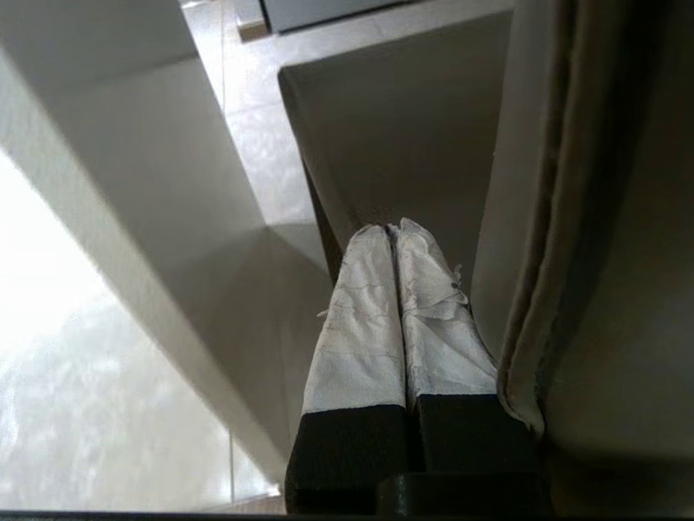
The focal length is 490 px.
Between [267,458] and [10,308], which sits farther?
[10,308]

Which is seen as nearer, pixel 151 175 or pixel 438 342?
pixel 438 342

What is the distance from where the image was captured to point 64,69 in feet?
1.146

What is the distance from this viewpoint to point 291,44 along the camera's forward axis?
6.379 feet

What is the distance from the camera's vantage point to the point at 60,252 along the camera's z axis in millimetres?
1277

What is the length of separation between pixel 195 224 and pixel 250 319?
0.739ft

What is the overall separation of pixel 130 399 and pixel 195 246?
1.704 feet

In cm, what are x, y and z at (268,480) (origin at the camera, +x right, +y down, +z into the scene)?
(-12.7, 36.0, 79.0)

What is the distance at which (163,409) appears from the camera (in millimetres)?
912

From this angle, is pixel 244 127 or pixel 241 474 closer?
pixel 241 474

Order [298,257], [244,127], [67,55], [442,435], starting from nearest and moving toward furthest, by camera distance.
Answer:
[442,435]
[67,55]
[298,257]
[244,127]

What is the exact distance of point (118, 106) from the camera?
434 millimetres

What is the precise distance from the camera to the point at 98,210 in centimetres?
36.6

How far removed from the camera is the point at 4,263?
1284mm

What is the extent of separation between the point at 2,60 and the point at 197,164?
396 millimetres

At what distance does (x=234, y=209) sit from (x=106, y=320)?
1.537 ft

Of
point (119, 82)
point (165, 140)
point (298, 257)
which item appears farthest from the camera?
point (298, 257)

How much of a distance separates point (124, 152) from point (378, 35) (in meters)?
1.671

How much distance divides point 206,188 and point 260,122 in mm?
954

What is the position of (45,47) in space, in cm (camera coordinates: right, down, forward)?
(-20.4, -14.4, 32.8)

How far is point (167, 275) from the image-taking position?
1.490 ft

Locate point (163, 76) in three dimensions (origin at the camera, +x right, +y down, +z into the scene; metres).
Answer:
(-0.227, -0.228, 0.602)

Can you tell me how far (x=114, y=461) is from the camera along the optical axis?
854mm
